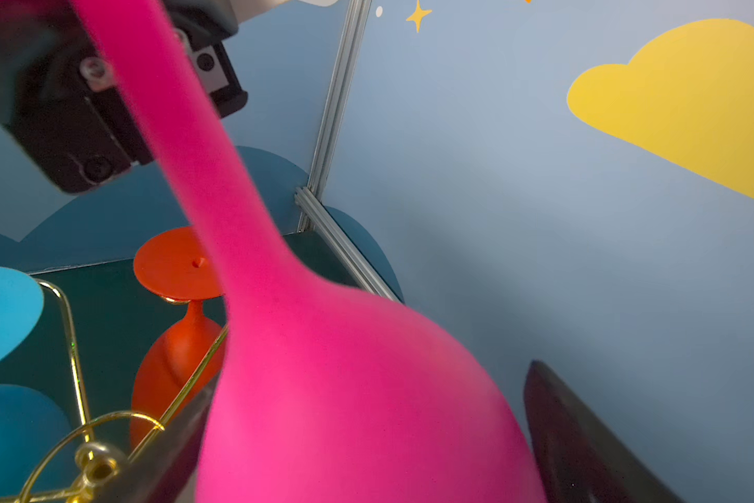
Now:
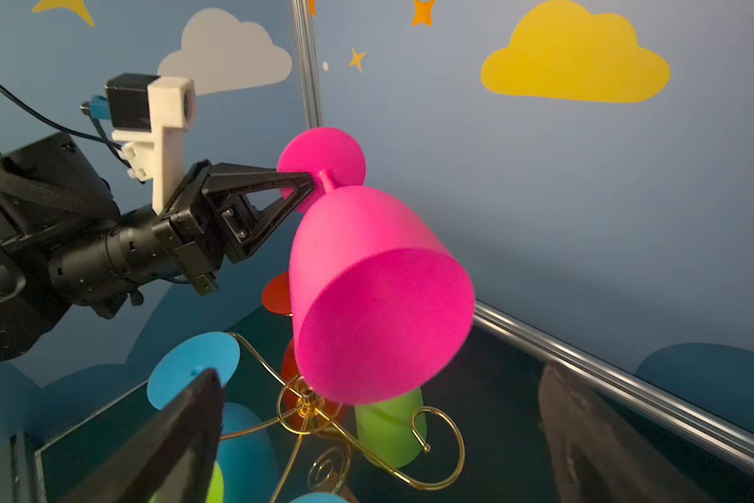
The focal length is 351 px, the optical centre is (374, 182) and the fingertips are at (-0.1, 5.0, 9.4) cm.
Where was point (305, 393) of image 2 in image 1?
[93, 478]
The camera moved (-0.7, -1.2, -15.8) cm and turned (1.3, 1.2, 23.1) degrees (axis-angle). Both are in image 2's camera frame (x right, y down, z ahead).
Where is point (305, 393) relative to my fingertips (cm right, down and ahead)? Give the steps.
Same point in image 1: (93, 478)
Lens distortion: small
With the camera's turn undone = (93, 478) rotated by (-1.3, -1.2, -23.1) degrees = (221, 588)
Shift in y = 588 - 393 = 195 px
Pixels from centre = 588 - 182 = 406 px
Depth = (focal length * move down - pixels from centre * move ahead) / shift = (351 * (-1.2) - 406 * (-15.8)) / 195 = (-421.2 - (-6414.8)) / 195 = 5993.6 / 195 = 30.7 cm
Right of the camera ≈ -6.0 cm
Down from the camera ≈ 17.3 cm
From the fingertips = (right, down, depth) - fingertips = (-6.0, 17.3, 30.7) - (-0.1, 5.0, 9.4) = (-5.9, 12.3, 21.3) cm
Would the fingertips close on that exact spot? no
